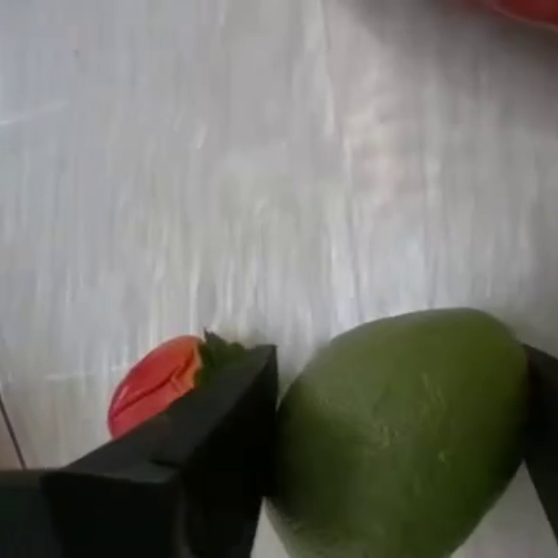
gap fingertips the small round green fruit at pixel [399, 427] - 0.029 m
